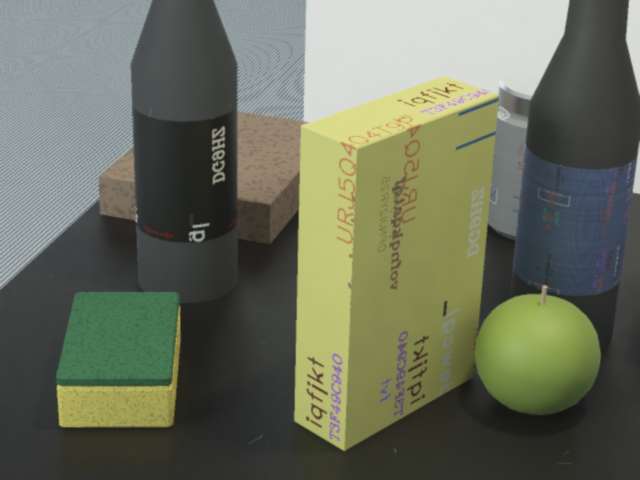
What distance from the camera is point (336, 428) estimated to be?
690mm

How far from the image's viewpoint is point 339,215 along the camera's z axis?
0.64m

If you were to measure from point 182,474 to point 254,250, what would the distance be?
238 millimetres

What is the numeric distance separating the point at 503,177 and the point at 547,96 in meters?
0.17

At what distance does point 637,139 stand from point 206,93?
233 millimetres

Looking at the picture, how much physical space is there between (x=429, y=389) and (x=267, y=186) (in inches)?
8.87

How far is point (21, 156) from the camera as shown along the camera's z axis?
9.973ft

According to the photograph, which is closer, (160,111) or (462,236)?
(462,236)

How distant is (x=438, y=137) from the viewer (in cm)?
65.8

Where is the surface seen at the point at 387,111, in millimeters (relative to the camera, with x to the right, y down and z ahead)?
(32, -61, 657)

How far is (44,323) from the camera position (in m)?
0.80

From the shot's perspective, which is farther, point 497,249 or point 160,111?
point 497,249

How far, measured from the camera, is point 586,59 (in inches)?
27.97

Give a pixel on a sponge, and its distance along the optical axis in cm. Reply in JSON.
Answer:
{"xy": [120, 360], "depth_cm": 70.3}

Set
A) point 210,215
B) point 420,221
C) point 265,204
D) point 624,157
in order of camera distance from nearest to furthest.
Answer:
1. point 420,221
2. point 624,157
3. point 210,215
4. point 265,204

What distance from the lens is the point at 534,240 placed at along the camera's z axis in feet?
2.48

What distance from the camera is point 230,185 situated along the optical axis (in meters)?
0.80

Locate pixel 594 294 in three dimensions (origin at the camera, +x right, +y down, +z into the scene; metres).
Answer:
(0.150, 0.030, 0.760)
